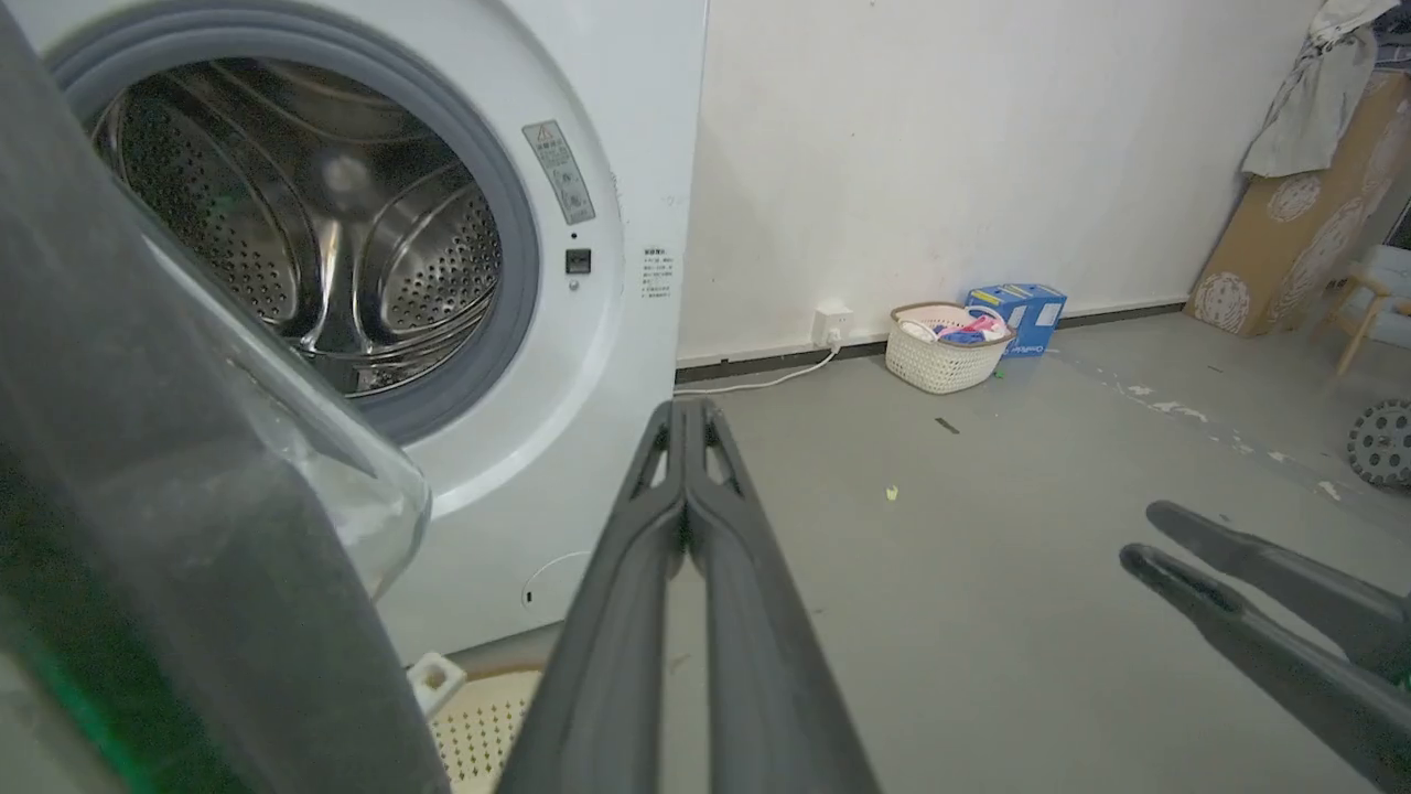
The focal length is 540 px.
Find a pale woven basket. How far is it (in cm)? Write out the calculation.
Location: (943, 367)
Opposite edges: (888, 341), (1001, 355)
Apparent span = √((1001 - 888)² + (355 - 341)²) = 114 px
True span ≈ 29.3 cm
Distance = focal length · true span / apparent span = 540 · 29.3 / 114 = 138.8 cm
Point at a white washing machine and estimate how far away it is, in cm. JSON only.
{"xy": [409, 158], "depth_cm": 68.2}
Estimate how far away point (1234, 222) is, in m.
1.898
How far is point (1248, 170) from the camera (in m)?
1.787
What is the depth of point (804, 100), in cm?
104.0
